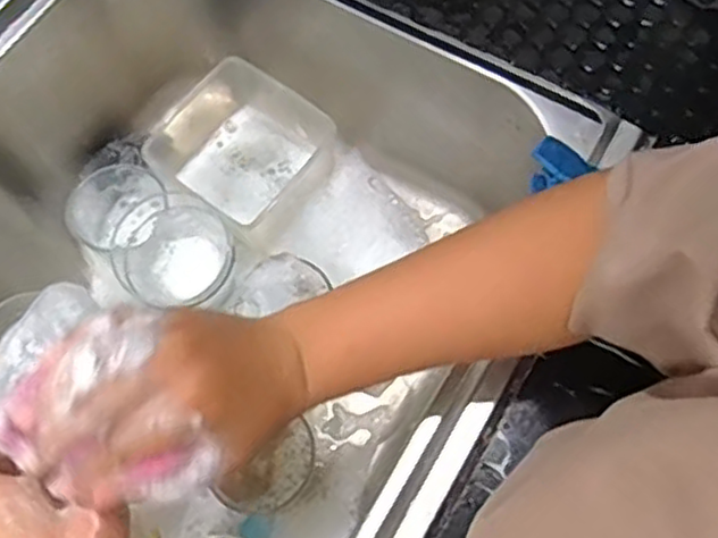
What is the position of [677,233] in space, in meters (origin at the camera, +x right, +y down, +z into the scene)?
(0.133, -0.015, 0.326)

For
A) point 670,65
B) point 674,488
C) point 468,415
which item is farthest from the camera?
point 670,65

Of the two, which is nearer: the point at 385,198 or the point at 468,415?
the point at 468,415

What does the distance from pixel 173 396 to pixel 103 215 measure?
431 millimetres

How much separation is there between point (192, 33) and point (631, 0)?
405 mm

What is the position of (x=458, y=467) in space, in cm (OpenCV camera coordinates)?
(5.7, 11.4, 46.3)

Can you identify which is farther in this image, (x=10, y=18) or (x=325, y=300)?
(x=10, y=18)

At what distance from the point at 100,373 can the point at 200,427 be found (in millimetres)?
52

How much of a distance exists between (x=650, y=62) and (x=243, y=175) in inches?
15.43

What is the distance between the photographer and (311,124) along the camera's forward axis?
2.479ft

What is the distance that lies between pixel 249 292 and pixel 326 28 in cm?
23.3

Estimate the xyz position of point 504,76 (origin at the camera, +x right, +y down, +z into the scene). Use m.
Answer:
(0.109, -0.145, 0.579)

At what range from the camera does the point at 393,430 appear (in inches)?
27.32

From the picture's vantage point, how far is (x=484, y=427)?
18.56 inches

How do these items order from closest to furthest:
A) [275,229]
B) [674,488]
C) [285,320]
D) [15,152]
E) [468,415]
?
[674,488] → [285,320] → [468,415] → [15,152] → [275,229]

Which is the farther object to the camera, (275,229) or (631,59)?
(275,229)

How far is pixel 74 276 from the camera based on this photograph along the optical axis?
720 mm

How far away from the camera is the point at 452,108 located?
64.1 centimetres

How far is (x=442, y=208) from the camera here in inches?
29.55

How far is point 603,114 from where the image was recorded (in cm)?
56.1

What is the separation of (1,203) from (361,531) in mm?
398

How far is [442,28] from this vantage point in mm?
576

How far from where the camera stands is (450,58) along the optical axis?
59.4cm
